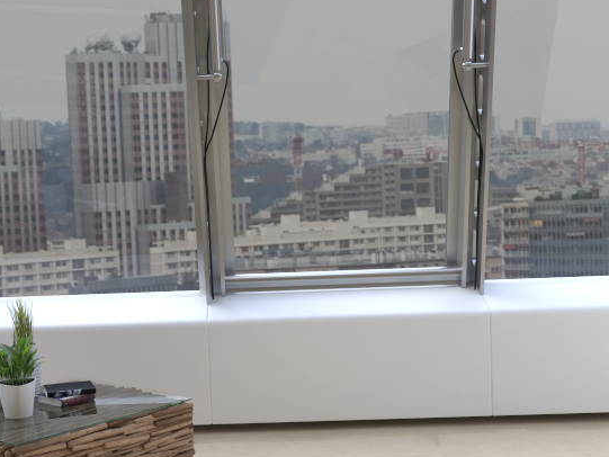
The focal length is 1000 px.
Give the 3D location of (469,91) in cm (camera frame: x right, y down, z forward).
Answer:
(88, -73, 540)

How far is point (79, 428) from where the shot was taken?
13.2 ft

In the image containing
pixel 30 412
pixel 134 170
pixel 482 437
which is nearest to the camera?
pixel 30 412

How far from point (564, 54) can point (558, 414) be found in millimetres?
2010

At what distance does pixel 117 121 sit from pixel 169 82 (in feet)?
1.21

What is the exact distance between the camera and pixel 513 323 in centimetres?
552

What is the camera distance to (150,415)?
4.32 meters

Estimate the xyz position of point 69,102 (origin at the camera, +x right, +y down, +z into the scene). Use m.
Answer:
(-1.32, -0.71, 5.55)

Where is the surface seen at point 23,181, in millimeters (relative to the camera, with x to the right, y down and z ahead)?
(-1630, -272, 5687)

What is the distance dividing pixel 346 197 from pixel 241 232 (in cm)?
64

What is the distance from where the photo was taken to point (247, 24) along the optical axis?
5.45 metres

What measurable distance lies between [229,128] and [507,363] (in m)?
2.01

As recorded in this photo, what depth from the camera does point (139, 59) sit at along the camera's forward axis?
5.49m

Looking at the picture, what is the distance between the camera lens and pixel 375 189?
580cm

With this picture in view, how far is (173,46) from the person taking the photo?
18.0 ft

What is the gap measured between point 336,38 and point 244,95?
59 centimetres

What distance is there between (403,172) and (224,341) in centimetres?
141

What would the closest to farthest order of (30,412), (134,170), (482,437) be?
(30,412) < (482,437) < (134,170)

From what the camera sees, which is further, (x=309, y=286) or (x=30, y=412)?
(x=309, y=286)

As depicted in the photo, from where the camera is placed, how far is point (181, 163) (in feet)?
18.7

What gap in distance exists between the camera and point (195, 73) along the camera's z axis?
17.1ft

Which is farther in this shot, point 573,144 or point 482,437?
point 573,144

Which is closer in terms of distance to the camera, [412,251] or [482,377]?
[482,377]
